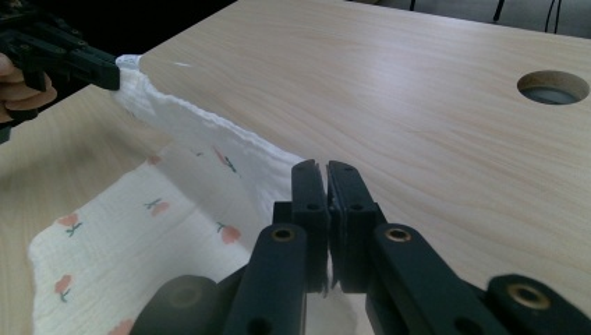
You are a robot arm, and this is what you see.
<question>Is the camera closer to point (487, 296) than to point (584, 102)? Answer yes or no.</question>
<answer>Yes</answer>
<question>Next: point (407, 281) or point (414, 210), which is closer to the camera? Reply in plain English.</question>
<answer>Point (407, 281), by the look of it.</answer>
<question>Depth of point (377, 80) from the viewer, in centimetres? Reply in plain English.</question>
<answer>About 32.7 centimeters.</answer>
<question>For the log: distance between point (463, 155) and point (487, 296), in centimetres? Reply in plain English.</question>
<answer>About 20.9 centimeters.</answer>
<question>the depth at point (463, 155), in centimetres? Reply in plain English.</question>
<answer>It's about 23.7 centimeters away.</answer>
